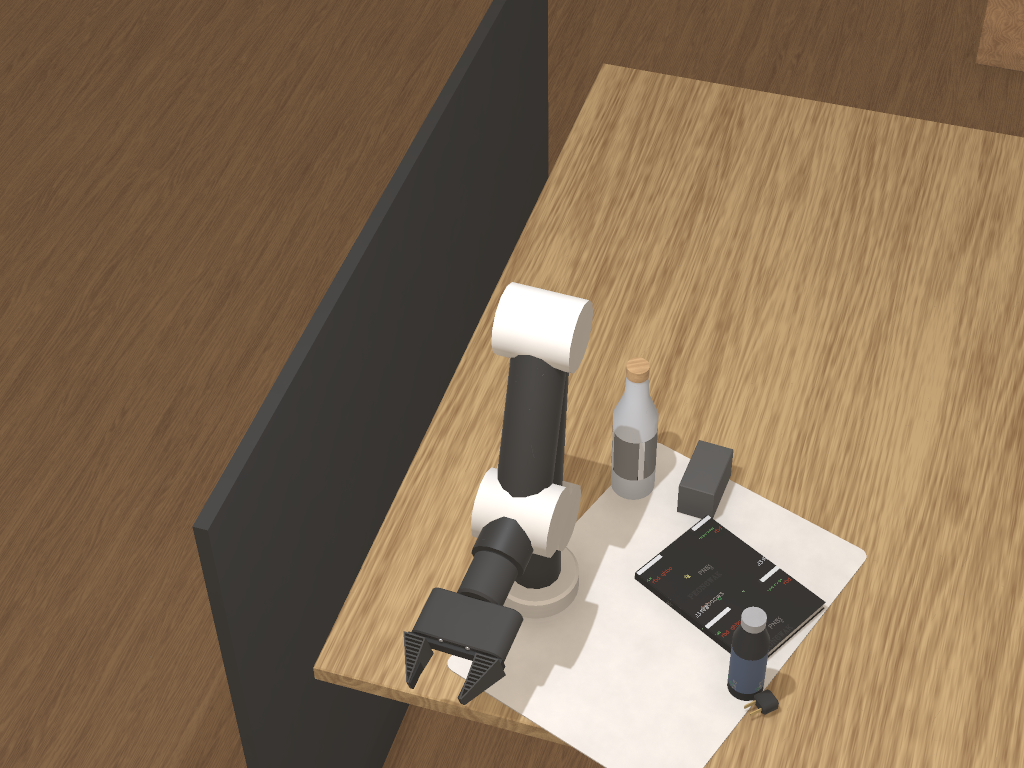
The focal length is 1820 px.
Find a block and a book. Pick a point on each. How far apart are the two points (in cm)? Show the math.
Block: at (705, 480), depth: about 242.9 cm
Book: at (726, 585), depth: about 236.1 cm
Gap across the image: about 13.4 cm
Depth gap = 242.9 - 236.1 = 6.8 cm
Distance = sqrt(gap across the image^2 + depth gap^2) = sqrt(13.4^2 + 6.8^2) = 15.0 cm
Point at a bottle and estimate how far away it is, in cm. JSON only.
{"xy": [749, 655], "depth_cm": 218.4}
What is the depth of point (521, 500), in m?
2.103
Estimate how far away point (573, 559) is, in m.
2.368
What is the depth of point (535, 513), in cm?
209.5
